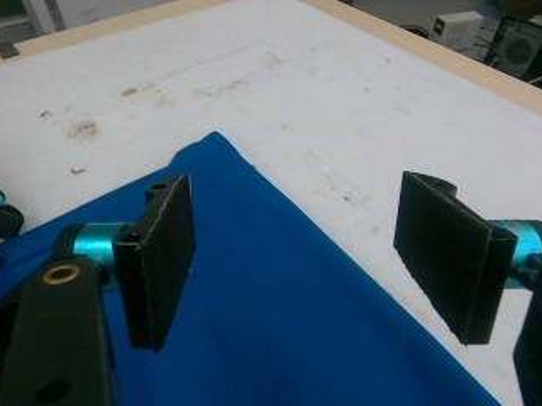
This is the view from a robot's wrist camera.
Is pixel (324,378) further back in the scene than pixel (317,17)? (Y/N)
N
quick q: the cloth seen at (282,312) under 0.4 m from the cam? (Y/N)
Y
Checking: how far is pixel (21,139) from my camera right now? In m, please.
About 0.310 m
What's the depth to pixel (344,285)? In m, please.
About 0.214 m
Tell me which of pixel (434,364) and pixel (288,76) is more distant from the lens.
Pixel (288,76)
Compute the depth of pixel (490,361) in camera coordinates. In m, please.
About 0.191 m
